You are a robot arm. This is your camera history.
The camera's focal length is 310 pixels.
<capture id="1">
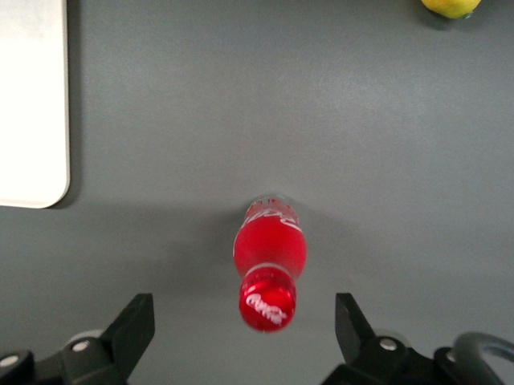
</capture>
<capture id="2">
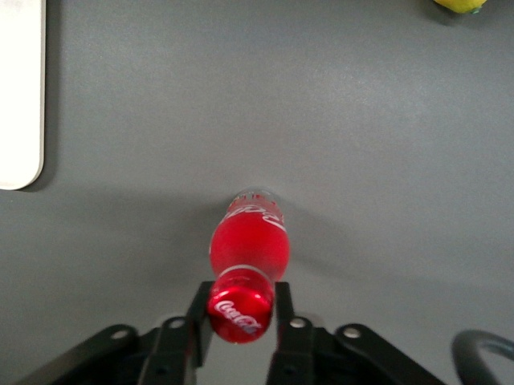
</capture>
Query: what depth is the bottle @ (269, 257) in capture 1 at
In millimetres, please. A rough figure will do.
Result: Approximately 185 mm
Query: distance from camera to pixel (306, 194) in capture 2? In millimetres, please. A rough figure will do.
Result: Approximately 299 mm
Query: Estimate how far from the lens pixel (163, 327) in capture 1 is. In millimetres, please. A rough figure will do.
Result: Approximately 339 mm
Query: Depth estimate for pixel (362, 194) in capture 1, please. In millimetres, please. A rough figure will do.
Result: Approximately 313 mm
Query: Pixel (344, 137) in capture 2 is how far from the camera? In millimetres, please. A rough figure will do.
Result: Approximately 291 mm
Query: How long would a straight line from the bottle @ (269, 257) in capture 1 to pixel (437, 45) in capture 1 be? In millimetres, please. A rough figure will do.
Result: Approximately 265 mm
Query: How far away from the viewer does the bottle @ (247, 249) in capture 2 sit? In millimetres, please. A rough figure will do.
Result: Approximately 163 mm
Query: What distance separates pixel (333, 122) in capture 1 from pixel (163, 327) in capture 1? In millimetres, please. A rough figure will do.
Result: Approximately 284 mm
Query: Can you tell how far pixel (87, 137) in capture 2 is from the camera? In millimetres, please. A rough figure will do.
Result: Approximately 295 mm
